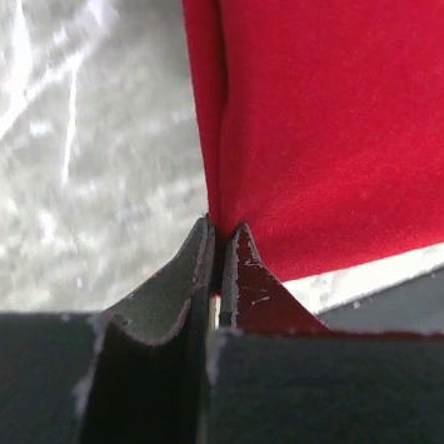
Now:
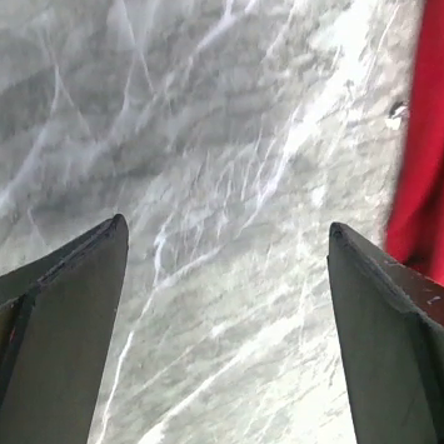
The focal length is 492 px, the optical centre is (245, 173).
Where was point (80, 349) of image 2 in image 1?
on the gripper
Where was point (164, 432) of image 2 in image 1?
[117, 6]
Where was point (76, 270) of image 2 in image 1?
on the gripper
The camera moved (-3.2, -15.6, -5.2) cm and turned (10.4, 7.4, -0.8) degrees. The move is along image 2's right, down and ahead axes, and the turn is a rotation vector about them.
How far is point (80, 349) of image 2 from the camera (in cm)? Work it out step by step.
Match in image 1: it moves with the camera, so can't triangulate
Depth by eye ≈ 10.9 cm
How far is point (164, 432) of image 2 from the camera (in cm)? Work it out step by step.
Match in image 1: (117, 6)
Lens distortion: small
Corrected for the turn = (117, 6) rotated by (-10.4, -7.4, 0.8) degrees = (56, 94)
Parallax in y = 94 − 432 = -338 px
Pixels from centre = 94 − 173 = -79 px
Depth = (focal length × move down − pixels from centre × move ahead) / parallax = (492 × (-15.6) − (-79) × (-5.2)) / (-338) = (-7675.2 − 410.8) / (-338) = -8086 / (-338) = 23.9 cm
